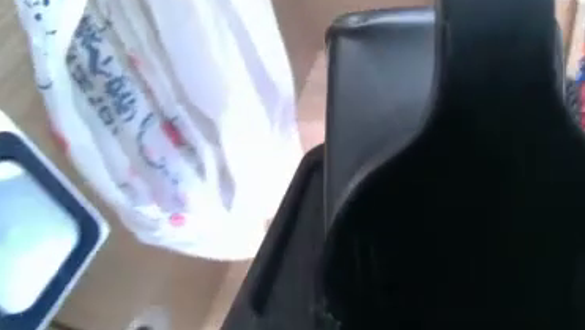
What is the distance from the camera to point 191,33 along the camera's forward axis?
50.9 centimetres

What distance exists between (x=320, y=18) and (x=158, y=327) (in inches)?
20.80

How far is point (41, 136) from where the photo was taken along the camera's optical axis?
0.40 m

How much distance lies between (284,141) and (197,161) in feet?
0.31

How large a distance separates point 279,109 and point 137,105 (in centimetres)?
13.7

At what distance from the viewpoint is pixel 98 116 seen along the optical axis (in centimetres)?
44.9

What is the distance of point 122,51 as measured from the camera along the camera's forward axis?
0.47 meters

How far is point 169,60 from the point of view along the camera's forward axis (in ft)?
1.68

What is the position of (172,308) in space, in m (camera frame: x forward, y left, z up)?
(0.576, 0.126, -0.155)

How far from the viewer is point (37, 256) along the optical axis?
31.8 centimetres

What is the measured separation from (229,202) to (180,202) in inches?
2.10

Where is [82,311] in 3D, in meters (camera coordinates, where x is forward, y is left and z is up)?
(0.454, 0.171, -0.122)

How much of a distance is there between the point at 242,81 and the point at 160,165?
0.11m

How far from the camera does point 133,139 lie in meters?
0.49

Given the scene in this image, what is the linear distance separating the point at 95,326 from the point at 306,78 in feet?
1.74

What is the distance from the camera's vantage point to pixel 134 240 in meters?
0.51

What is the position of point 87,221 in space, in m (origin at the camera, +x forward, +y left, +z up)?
(0.344, 0.126, -0.036)

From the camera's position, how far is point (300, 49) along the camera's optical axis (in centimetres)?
85.0
